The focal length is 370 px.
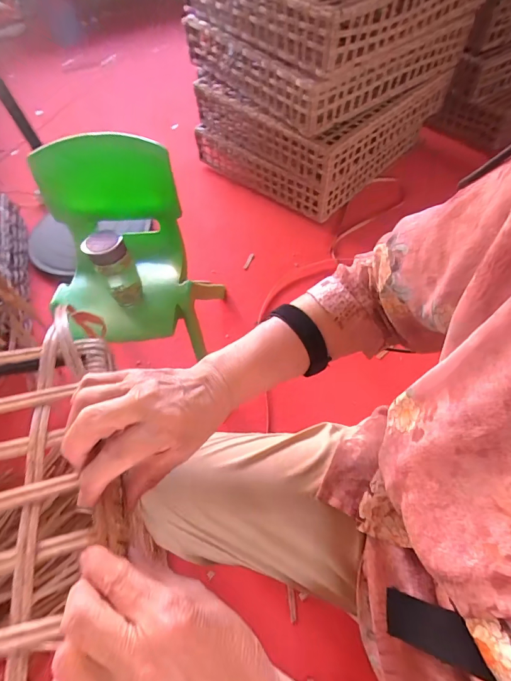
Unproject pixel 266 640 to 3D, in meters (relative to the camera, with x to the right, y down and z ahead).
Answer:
(0.021, 0.576, 0.714)

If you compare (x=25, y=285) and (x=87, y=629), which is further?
(x=25, y=285)

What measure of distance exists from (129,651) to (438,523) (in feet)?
0.65

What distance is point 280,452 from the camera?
448mm

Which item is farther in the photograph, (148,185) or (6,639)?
(148,185)

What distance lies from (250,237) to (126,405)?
3.875 feet

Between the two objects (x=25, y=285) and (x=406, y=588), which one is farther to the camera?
(x=25, y=285)

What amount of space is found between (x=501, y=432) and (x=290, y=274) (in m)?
1.08

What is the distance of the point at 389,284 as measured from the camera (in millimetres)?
329

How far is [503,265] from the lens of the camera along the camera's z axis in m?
0.21

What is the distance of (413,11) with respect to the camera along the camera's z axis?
1.14 m

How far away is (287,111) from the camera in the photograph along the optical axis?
1.25 meters

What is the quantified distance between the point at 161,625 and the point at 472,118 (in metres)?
2.20

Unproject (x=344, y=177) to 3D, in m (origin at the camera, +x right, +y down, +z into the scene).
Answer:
(0.325, -0.595, 1.355)

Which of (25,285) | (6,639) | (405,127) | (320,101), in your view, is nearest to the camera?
(6,639)

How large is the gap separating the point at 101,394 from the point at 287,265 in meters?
1.10

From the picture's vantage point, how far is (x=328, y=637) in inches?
28.72

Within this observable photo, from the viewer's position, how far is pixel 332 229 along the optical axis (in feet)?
4.74

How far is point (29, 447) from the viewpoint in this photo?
0.28 meters

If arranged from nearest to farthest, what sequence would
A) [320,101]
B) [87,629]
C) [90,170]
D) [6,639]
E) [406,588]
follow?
[87,629] → [6,639] → [406,588] → [90,170] → [320,101]

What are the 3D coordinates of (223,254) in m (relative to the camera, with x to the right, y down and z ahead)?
(-0.116, -0.315, 1.362)

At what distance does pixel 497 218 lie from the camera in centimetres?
21.8

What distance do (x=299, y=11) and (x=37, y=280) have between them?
3.939ft
